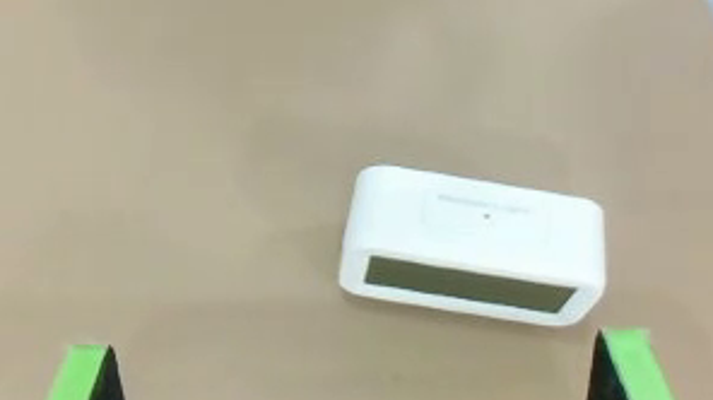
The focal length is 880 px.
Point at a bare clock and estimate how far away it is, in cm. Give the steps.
Position in the image: (475, 239)
Opposite edges: (344, 226), (606, 268)
Size in the image = sqrt((606 - 344)^2 + (268 - 226)^2) = 265 px
Physical size ≈ 13.5 cm
Depth = focal length * physical size / size in the image = 880 * 13.5 / 265 = 44.8 cm
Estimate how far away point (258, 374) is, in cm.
45.8
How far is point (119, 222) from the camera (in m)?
0.497
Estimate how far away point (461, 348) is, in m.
0.473
